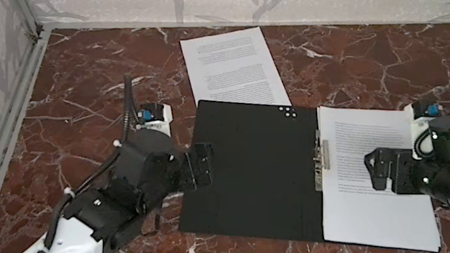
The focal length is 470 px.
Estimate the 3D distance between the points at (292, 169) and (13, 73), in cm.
74.7
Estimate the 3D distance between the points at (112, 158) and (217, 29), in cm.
65.1
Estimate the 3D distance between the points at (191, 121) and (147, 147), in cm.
43.8
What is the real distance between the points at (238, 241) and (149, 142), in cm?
36.1
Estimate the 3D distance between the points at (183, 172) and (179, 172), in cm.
0.6
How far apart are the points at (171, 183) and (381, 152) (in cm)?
32.7
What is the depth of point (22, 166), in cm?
98.3
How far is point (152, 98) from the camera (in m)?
1.10
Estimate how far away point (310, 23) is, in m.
1.26
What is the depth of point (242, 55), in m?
1.18
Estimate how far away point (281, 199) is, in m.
0.93
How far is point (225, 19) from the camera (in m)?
1.27
